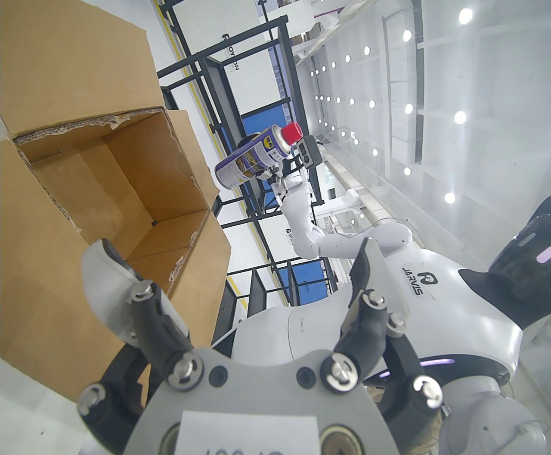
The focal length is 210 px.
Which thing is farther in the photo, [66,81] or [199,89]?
[199,89]

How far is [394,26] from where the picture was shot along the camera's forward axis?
380.0 centimetres

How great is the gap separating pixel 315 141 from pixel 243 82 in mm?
2718

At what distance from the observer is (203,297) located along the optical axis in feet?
1.194

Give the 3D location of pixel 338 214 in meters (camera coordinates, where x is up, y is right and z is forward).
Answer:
(0.492, 2.192, 5.981)

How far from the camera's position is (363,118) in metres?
5.431

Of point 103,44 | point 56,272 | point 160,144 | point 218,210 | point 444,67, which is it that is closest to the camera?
point 56,272

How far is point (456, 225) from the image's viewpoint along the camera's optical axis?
4212mm

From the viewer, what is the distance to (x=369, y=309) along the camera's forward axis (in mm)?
78

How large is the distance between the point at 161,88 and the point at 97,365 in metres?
1.378

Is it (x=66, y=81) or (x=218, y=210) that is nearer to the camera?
(x=66, y=81)

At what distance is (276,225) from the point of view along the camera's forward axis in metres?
3.570

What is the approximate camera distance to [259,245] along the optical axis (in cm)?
368.0

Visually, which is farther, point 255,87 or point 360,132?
point 360,132

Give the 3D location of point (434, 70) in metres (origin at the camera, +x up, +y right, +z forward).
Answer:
(3.048, 3.235, 3.572)

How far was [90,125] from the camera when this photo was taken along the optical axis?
22.7 cm

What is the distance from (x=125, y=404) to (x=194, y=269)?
0.300 metres

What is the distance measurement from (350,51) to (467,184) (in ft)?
13.805

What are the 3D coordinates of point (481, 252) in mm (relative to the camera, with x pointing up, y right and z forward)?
(-426, 4355, 3839)

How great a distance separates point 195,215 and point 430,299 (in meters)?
0.514

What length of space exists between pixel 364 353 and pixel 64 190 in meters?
0.452

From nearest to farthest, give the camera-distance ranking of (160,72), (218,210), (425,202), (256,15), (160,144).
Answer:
(160,144), (160,72), (218,210), (256,15), (425,202)

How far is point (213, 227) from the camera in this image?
487mm
